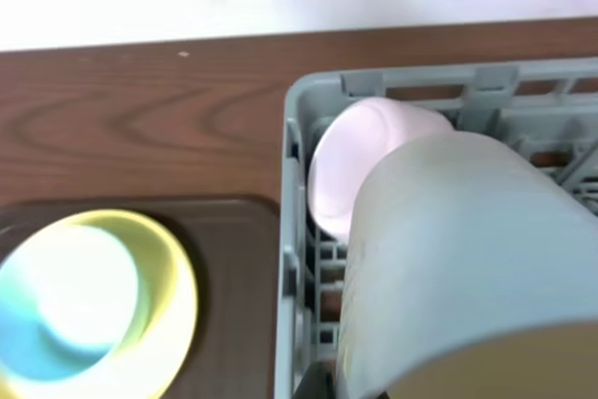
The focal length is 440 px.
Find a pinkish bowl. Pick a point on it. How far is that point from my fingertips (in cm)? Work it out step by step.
Where the fingertips would meet: at (330, 398), depth ~ 9.5 cm
Pinkish bowl: at (356, 154), depth ~ 29.0 cm
Forward = object depth - fingertip depth = 29.0 - 9.5 = 19.5 cm
Right of the fingertips ~ 1.7 cm
Down from the fingertips ~ -9.1 cm
Straight-line distance = sqrt(forward**2 + right**2 + down**2) = sqrt(19.5**2 + 1.7**2 + (-9.1)**2) = 21.6 cm
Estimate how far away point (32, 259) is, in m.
0.35
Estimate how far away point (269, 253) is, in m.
0.37
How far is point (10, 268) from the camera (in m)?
0.34
